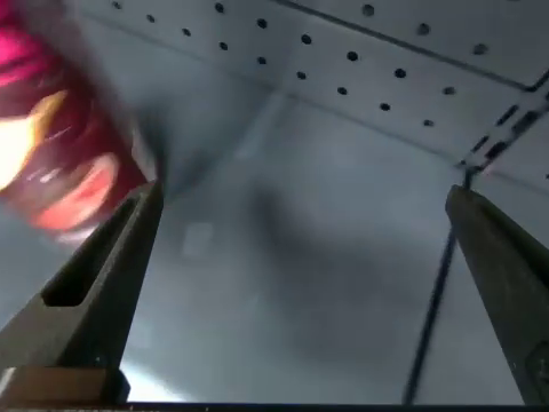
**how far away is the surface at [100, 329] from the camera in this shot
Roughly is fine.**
roughly 8 cm

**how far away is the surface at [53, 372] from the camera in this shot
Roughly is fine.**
roughly 6 cm

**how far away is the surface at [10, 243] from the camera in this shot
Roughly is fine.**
roughly 20 cm

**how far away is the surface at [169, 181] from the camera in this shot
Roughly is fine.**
roughly 21 cm

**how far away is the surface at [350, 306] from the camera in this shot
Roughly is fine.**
roughly 18 cm

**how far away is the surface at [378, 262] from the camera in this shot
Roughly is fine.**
roughly 19 cm

